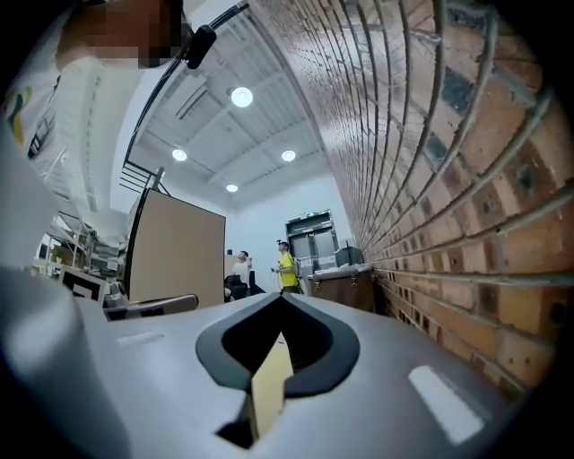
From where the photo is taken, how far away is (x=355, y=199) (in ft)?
4.191

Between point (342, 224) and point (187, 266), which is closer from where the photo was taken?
point (187, 266)

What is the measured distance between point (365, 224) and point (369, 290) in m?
0.641

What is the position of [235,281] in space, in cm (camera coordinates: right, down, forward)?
(-84.3, 93.8, 210.6)

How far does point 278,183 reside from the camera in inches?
234.72

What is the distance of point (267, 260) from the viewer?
5287 millimetres

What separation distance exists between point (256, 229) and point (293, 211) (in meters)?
1.817

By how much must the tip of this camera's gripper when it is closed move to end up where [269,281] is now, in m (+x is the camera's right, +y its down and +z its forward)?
(-0.617, 2.128, 4.938)

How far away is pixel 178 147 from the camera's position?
12.551ft

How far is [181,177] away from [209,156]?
1.433 m

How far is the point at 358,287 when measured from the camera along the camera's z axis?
68.4 cm

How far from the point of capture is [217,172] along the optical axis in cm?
550.9

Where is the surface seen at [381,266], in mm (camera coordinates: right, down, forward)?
(650, 273, 780)

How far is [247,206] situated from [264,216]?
119.6cm

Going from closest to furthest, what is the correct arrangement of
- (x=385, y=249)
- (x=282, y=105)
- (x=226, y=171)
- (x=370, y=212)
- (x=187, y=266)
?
(x=385, y=249) → (x=370, y=212) → (x=187, y=266) → (x=282, y=105) → (x=226, y=171)

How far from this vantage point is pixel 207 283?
1151mm

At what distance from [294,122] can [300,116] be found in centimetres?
27.4

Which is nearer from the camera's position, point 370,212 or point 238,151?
point 370,212

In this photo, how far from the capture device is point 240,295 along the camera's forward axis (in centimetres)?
197.9

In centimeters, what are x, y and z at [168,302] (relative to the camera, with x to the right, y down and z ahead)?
(-18.4, 12.0, 15.5)

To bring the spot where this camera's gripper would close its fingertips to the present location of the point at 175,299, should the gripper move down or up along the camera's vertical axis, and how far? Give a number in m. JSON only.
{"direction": "down", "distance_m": 0.063}

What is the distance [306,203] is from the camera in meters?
5.200

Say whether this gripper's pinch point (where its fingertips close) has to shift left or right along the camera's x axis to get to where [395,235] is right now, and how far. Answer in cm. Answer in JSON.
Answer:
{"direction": "right", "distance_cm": 44.1}

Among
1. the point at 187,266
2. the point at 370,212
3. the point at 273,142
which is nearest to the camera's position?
the point at 370,212

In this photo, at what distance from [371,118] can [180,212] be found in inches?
59.15

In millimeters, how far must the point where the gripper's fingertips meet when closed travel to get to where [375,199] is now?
709
